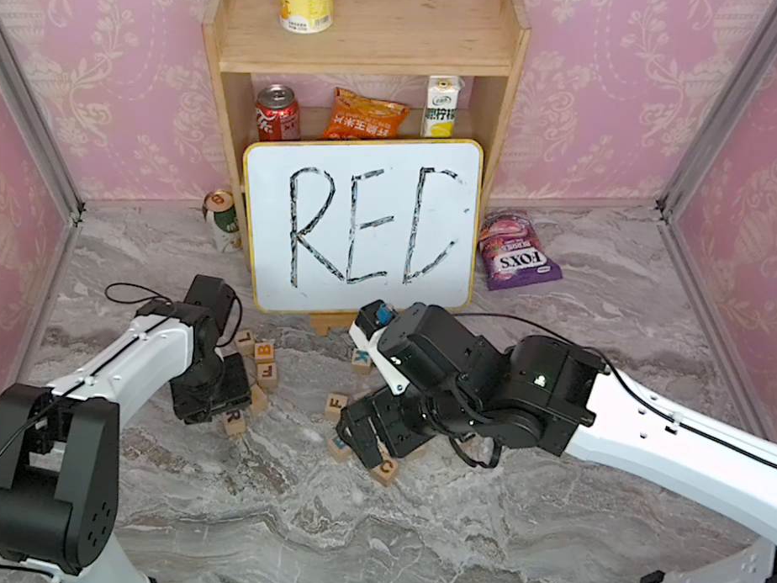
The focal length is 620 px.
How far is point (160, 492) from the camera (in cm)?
88.1
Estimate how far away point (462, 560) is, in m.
0.822
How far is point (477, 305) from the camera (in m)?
1.078
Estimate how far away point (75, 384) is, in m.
0.517
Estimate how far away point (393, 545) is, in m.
0.833
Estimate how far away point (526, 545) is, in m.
0.832
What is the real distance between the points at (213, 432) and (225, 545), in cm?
16.2
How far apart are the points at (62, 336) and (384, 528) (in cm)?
60.8
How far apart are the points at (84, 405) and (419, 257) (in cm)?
59.7
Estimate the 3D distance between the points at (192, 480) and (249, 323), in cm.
27.3
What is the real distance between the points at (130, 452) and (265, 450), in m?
0.198
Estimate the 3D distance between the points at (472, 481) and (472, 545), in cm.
8.7
